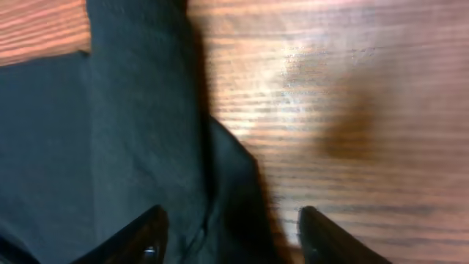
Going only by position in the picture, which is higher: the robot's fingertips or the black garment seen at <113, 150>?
The black garment seen at <113, 150> is higher in the picture.

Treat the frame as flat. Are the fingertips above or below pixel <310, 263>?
The fingertips appear above pixel <310, 263> in the frame.

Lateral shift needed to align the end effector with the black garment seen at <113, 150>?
Close to 7.2 centimetres to the left.

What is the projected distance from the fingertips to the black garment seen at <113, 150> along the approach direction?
Looks like 5.3 centimetres.

